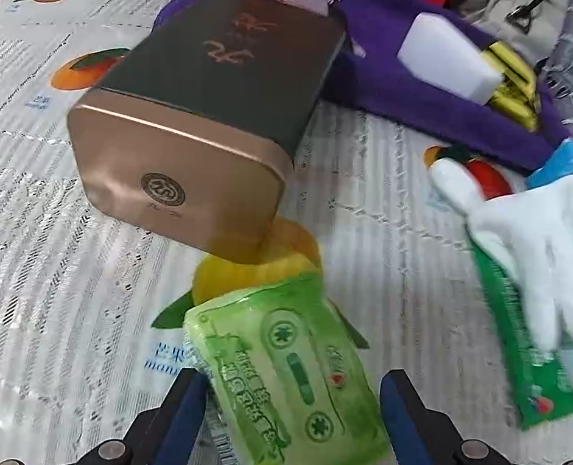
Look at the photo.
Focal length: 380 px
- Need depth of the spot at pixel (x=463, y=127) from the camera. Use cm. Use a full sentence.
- From the lens, the spot at pixel (x=463, y=127) is about 22.9 centimetres away.
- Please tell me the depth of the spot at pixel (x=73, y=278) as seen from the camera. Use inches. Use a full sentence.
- Along the camera's viewing axis, the spot at pixel (x=73, y=278) is 5.3 inches out.
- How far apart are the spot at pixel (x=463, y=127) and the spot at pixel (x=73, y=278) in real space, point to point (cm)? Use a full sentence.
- The distance from the spot at pixel (x=463, y=127) to the spot at pixel (x=73, y=278) is 24.5 centimetres.
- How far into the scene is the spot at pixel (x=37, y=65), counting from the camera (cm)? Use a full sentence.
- From where the picture was taken, the spot at pixel (x=37, y=65) is about 19.6 centimetres away.
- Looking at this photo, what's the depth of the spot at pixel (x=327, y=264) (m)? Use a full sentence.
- Along the camera's viewing axis, the spot at pixel (x=327, y=264) is 0.168 metres out.
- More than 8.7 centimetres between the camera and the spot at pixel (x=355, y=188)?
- yes
